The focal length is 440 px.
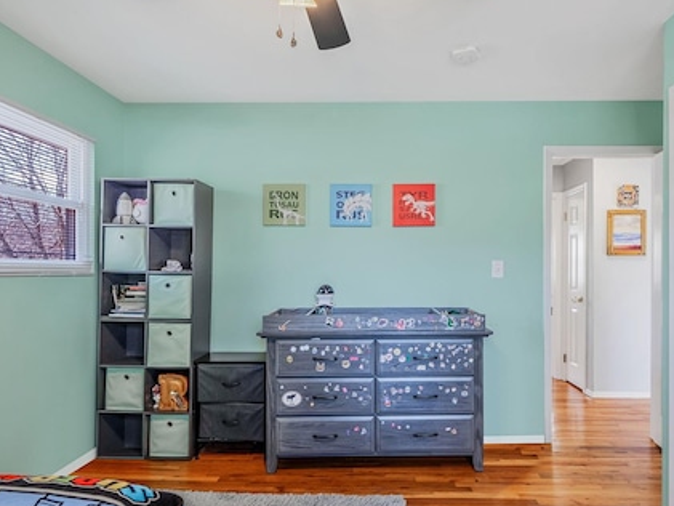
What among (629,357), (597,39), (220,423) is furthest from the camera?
(629,357)

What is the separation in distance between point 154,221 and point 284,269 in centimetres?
91

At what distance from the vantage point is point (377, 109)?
3244 mm

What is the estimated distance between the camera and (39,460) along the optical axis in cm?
258

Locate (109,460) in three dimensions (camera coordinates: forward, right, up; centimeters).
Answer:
(300, -149, -138)

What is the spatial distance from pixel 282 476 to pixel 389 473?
0.66 m

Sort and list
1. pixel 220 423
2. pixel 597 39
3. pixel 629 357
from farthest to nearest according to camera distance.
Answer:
pixel 629 357
pixel 220 423
pixel 597 39

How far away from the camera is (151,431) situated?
2.98 meters

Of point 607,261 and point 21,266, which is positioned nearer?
point 21,266

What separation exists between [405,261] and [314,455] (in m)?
1.44

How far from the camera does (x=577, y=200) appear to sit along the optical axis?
178 inches

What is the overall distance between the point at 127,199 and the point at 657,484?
3788 millimetres

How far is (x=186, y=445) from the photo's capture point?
2940mm

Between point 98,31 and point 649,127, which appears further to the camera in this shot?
point 649,127

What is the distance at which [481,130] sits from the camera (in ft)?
10.4

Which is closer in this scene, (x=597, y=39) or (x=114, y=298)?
(x=597, y=39)

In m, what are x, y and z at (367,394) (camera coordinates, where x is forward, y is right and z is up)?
(2.68, 0.20, -0.88)

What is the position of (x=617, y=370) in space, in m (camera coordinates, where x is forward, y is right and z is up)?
(4.02, 2.72, -1.14)

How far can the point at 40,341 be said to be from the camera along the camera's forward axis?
263 cm

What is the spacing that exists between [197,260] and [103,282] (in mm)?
644

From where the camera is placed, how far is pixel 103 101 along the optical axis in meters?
3.22

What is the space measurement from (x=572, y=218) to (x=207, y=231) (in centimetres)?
372

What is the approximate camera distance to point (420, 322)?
2.68 metres
